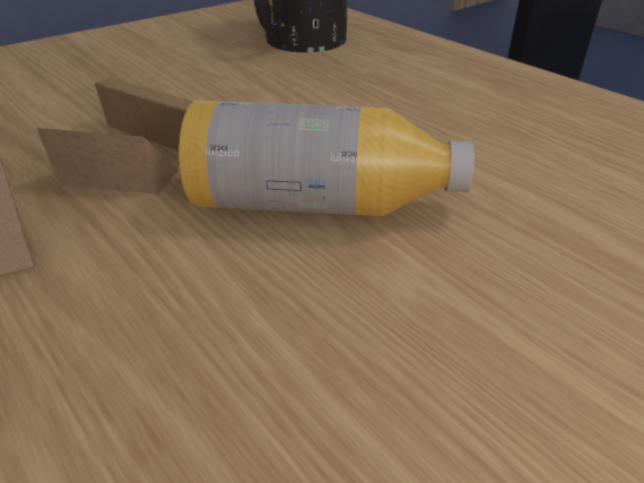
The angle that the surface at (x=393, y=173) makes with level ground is 73 deg.
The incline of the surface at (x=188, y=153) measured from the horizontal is 59 deg.
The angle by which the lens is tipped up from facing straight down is 51 deg.
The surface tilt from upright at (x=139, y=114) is 0 deg.
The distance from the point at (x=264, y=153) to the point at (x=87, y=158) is 0.130 m.
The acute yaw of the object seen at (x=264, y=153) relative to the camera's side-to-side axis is 7 deg.
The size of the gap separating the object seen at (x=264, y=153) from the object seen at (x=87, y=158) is 0.032 m.
